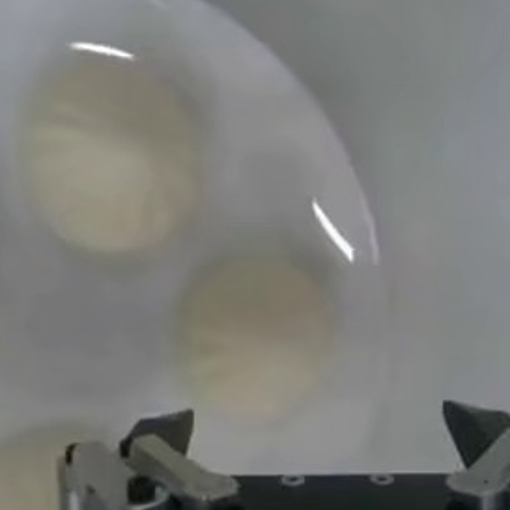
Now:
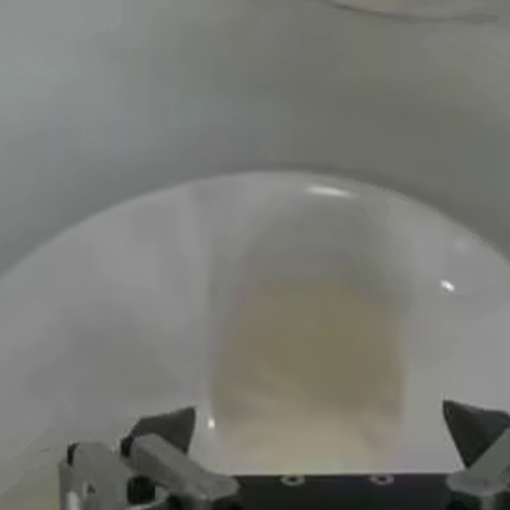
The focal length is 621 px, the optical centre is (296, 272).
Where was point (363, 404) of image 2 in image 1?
[165, 202]
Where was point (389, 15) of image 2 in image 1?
out of view
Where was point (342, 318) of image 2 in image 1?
[147, 118]
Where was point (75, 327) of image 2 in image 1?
out of view
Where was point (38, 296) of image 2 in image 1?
out of view
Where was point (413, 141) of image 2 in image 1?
out of view
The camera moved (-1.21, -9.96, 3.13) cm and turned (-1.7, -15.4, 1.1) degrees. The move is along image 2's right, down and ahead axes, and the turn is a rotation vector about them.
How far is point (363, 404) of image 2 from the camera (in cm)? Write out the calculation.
In image 1: (165, 202)
Lens distortion: small
Corrected for the turn = (165, 202) rotated by (1.7, 15.4, -1.1) degrees = (332, 186)
Parallax in y = 186 - 404 = -218 px
Pixels from centre = 186 - 272 = -86 px
Depth = (focal length × move down - pixels from centre × move ahead) / parallax = (621 × (-9.96) - (-86) × 3.13) / (-218) = (-6185.16 - (-269.18)) / (-218) = -5915.98 / (-218) = 27.1 cm
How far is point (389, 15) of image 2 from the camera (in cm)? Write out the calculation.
In image 1: out of view, so can't triangulate
Depth by eye ≈ 28.0 cm
